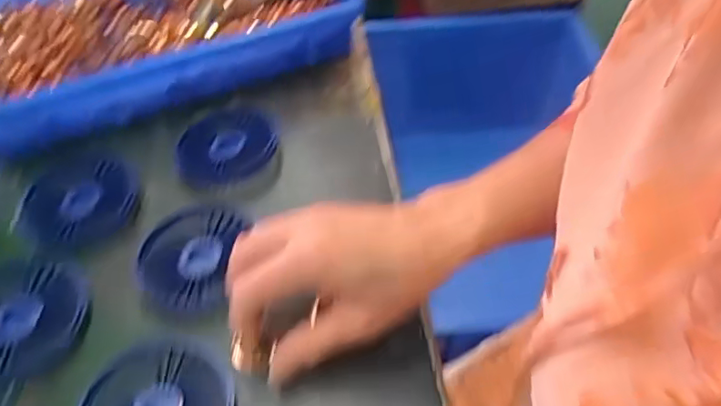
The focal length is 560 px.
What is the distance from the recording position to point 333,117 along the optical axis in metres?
0.505

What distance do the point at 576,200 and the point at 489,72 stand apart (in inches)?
28.84

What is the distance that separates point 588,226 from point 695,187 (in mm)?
48

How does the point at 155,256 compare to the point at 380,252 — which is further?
the point at 155,256

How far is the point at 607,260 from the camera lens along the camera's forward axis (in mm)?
224

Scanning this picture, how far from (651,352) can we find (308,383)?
0.646 ft

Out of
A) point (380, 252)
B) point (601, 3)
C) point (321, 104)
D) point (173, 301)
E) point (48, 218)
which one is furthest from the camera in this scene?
point (601, 3)

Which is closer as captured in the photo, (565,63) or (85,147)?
(85,147)

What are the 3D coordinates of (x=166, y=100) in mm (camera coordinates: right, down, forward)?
(-175, -92, 499)

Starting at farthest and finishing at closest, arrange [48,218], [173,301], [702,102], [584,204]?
[48,218]
[173,301]
[584,204]
[702,102]

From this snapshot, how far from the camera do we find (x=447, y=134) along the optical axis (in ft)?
3.395

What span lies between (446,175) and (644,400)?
0.933 metres

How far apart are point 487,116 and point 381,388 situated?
0.785m

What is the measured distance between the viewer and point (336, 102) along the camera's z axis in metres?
0.518

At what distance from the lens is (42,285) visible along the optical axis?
0.382 meters

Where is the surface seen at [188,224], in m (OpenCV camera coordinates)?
(-0.128, 0.016, 0.416)

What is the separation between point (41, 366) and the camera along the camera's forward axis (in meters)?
0.350

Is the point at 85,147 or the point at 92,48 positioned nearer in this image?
the point at 85,147

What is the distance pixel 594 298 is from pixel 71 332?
31.9cm

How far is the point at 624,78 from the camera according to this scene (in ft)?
0.824

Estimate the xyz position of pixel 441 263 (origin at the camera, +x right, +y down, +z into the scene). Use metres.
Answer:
(0.045, 0.034, 0.316)

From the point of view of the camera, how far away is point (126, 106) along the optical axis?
0.484m

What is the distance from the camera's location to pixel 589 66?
1059mm
